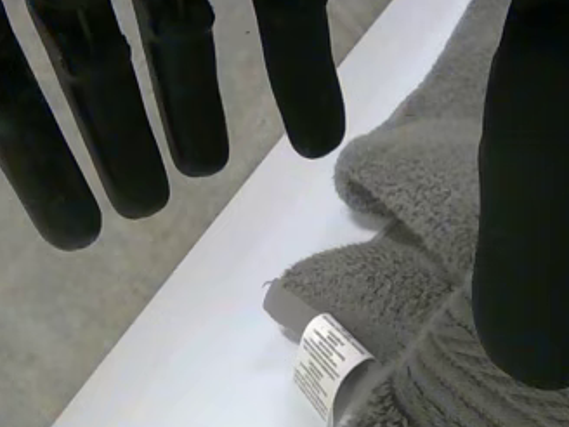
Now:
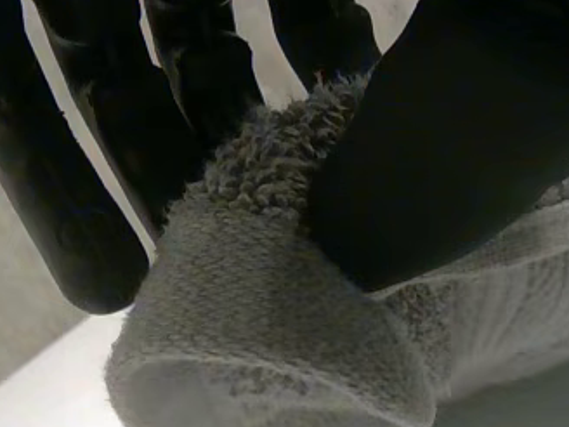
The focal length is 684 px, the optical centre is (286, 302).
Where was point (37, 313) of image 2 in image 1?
[121, 277]
